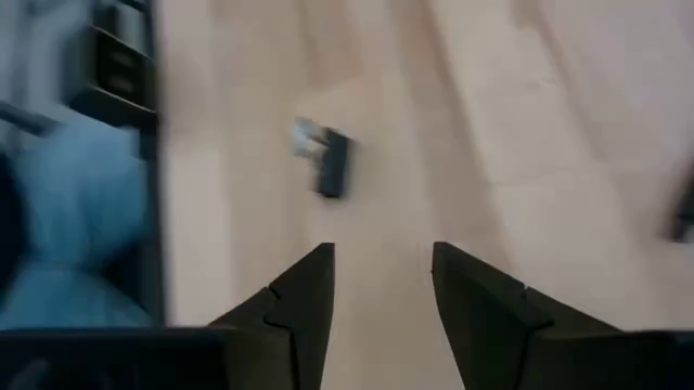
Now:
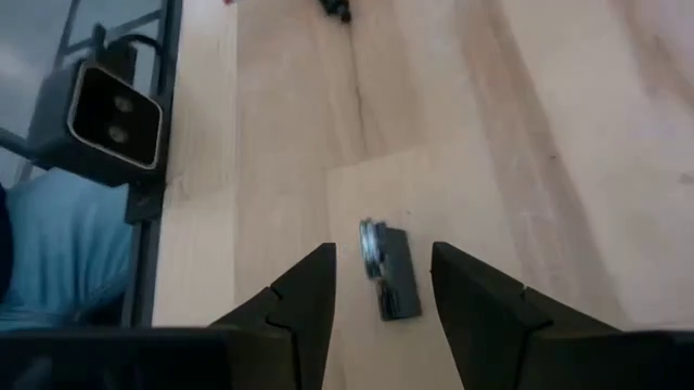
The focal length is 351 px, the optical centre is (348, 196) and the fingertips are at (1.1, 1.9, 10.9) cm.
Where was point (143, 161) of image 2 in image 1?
[146, 106]
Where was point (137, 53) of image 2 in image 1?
[123, 13]
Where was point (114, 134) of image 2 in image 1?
[121, 85]
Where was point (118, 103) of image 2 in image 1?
[117, 58]
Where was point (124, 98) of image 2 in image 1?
[123, 53]
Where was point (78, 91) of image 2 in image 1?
[90, 49]
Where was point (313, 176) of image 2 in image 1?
[278, 106]
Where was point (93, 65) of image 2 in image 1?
[96, 27]
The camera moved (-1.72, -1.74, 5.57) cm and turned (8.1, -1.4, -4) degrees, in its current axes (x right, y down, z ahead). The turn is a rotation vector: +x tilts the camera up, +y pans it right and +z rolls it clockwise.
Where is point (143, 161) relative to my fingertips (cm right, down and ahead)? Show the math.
Match in image 1: (146, 106)
Lens distortion: small
With the camera's turn undone = (146, 106) rotated by (-8.1, 1.4, 4) degrees = (167, 145)
Disparity in x = 167 − 143 = 24 px
Pixels from centre = 167 − 348 = -181 px
Depth = (focal length × move right − pixels from centre × move ahead) / disparity = (351 × (-1.72) − (-181) × 5.57) / 24 = (-603.72 − (-1008.17)) / 24 = 404.45 / 24 = 16.9 cm
Right of the camera = (x − centre x) × depth / focal length = (143 − 348) × 16.9 / 351 = -9.9 cm
Down from the camera = (y − centre y) × depth / focal length = (161 − 196) × 16.9 / 351 = -1.7 cm
From the fingertips = (right, down, depth) − fingertips = (-9.9, -1.7, 16.9) − (1.1, 1.9, 10.9) = (-11.0, -3.6, 6.0) cm
Between the fingers? no
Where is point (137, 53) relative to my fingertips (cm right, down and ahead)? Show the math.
Match in image 1: (123, 13)
Lens distortion: small
With the camera's turn undone = (123, 13) rotated by (-8.1, 1.4, 4) degrees = (159, 61)
Disparity in x = 159 − 137 = 22 px
Pixels from centre = 159 − 348 = -189 px
Depth = (focal length × move right − pixels from centre × move ahead) / disparity = (351 × (-1.72) − (-189) × 5.57) / 22 = (-603.72 − (-1052.73)) / 22 = 449.01 / 22 = 20.4 cm
Right of the camera ≈ -12.5 cm
Down from the camera ≈ -8.4 cm
From the fingertips = (right, down, depth) − fingertips = (-12.5, -8.4, 20.4) − (1.1, 1.9, 10.9) = (-13.6, -10.3, 9.5) cm
Between the fingers? no
